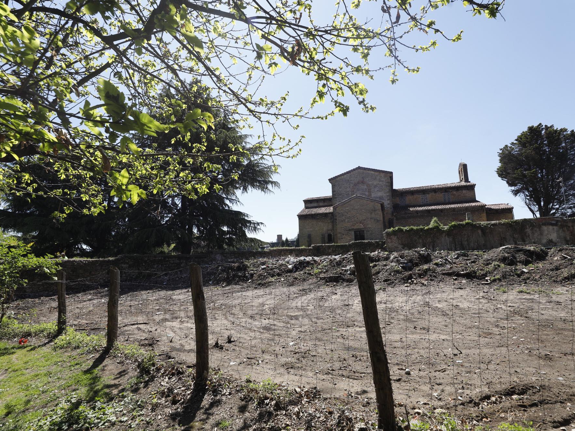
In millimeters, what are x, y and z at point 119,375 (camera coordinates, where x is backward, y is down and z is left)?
(-4922, 2538, 2664)

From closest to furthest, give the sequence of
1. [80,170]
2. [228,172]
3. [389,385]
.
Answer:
[389,385], [80,170], [228,172]

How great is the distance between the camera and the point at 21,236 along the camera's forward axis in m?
23.0

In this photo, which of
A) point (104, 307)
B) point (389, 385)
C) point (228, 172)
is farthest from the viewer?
point (228, 172)

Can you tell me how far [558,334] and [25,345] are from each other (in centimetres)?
1123

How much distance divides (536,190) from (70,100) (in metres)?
43.6

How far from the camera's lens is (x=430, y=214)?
97.5 feet

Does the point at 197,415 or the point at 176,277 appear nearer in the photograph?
the point at 197,415

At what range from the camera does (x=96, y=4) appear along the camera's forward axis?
6.56 ft

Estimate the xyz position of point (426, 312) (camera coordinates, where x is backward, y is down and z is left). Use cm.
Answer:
(-811, 255, -365)

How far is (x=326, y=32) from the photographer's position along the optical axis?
133 inches

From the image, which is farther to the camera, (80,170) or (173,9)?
(80,170)

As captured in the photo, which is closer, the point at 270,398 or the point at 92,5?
the point at 92,5

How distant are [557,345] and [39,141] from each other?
7623 mm

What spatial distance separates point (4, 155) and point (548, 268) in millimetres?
14612

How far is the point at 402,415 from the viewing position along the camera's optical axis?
3310mm

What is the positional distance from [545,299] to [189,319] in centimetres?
982

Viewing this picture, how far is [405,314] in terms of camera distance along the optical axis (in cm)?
809

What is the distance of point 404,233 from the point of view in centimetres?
1786

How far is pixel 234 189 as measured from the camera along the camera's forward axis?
76.9ft

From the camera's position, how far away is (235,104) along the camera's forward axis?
15.4 ft

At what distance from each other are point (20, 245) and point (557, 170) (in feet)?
146

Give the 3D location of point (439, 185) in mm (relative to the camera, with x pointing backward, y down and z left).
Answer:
(-32895, -3152, -16130)
